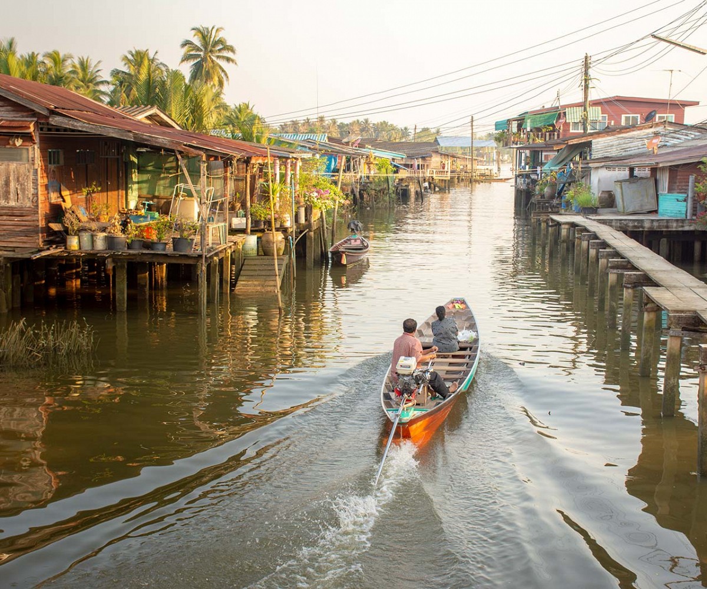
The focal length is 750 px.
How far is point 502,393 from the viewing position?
12180 mm

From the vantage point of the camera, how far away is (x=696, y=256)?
25141 millimetres

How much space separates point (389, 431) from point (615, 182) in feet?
75.9

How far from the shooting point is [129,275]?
797 inches

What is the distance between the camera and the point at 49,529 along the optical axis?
7.32m

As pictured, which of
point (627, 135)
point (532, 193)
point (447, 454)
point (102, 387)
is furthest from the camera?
point (532, 193)

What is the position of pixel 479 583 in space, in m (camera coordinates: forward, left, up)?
(6.61, -1.11, -2.56)

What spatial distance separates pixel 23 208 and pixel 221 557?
1108 centimetres

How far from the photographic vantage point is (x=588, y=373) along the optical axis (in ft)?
43.7

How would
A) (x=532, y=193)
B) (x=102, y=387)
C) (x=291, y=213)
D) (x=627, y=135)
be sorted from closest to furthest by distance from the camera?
(x=102, y=387), (x=291, y=213), (x=627, y=135), (x=532, y=193)

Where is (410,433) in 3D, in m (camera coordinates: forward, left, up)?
(9.76, -0.74, -1.82)

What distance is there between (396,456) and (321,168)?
31378 millimetres

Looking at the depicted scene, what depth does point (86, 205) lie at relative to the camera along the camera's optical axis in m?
18.0

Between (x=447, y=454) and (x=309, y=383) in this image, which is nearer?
(x=447, y=454)

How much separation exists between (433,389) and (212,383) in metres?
3.84

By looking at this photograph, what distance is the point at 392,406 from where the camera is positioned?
1010 cm

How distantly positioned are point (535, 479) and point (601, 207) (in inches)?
956

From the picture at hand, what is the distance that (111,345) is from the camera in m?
14.5

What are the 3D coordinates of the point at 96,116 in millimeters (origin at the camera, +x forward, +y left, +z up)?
(16516, 5682, 3947)

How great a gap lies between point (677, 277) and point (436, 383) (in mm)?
6003

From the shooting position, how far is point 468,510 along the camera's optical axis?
26.2 feet

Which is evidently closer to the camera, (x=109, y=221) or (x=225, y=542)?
(x=225, y=542)

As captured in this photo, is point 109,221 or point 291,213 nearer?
point 109,221
